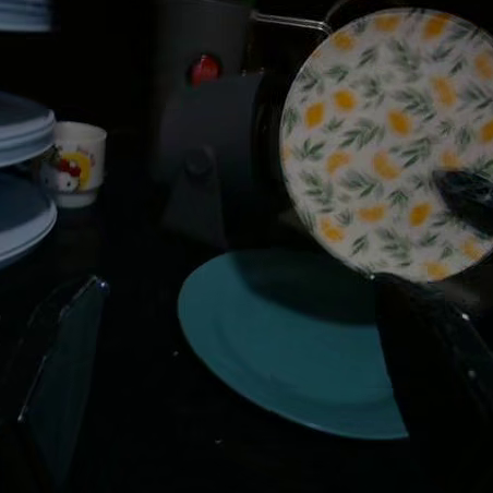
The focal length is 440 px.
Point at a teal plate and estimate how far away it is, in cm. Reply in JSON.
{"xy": [279, 321], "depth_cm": 34.4}
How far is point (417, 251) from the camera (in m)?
0.305
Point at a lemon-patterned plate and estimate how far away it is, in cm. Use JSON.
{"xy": [410, 94], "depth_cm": 31.5}
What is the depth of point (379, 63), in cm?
30.8
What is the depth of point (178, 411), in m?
0.258
